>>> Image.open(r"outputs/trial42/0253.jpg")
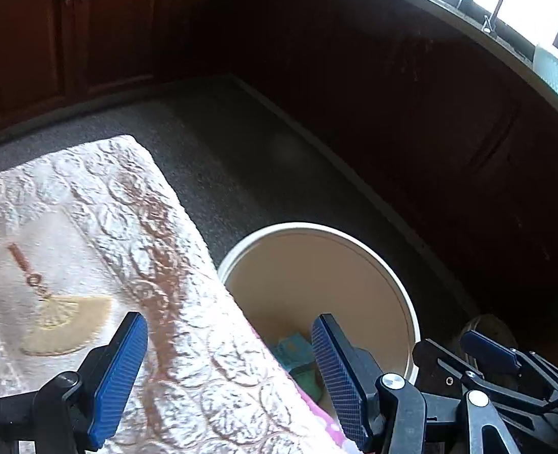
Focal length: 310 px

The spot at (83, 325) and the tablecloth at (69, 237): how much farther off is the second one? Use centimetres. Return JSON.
{"estimate_cm": 3.3}

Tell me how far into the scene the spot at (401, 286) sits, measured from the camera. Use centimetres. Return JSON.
{"estimate_cm": 38.0}

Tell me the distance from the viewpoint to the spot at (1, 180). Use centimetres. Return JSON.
{"estimate_cm": 20.1}

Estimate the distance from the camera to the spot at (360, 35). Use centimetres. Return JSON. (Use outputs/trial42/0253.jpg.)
{"estimate_cm": 87.8}

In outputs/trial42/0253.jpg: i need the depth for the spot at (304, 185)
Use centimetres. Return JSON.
{"estimate_cm": 114.4}

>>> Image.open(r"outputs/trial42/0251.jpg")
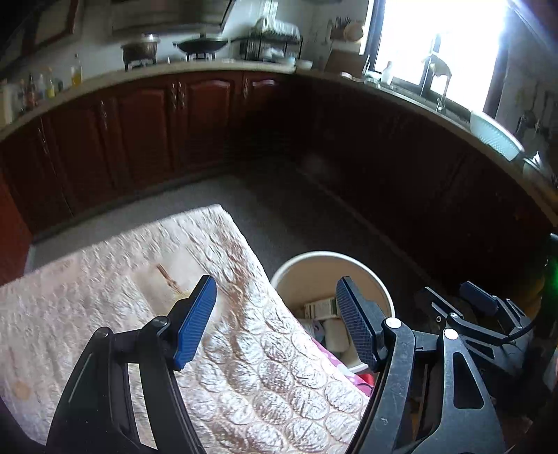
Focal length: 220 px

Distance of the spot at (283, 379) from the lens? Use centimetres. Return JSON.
{"estimate_cm": 17.8}

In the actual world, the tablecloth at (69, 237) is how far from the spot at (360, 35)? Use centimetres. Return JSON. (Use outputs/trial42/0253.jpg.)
{"estimate_cm": 103.2}

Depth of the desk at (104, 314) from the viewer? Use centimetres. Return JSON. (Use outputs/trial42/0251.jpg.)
{"estimate_cm": 20.0}

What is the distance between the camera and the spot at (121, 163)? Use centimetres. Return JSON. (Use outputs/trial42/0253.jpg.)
{"estimate_cm": 24.7}

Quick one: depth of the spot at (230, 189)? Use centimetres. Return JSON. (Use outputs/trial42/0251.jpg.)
{"estimate_cm": 131.7}

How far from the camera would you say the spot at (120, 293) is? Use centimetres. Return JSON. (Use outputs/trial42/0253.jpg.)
{"estimate_cm": 18.0}

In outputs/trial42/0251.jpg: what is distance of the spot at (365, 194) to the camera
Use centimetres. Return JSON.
{"estimate_cm": 105.9}

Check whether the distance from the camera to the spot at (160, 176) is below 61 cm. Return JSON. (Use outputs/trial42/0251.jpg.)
{"estimate": false}

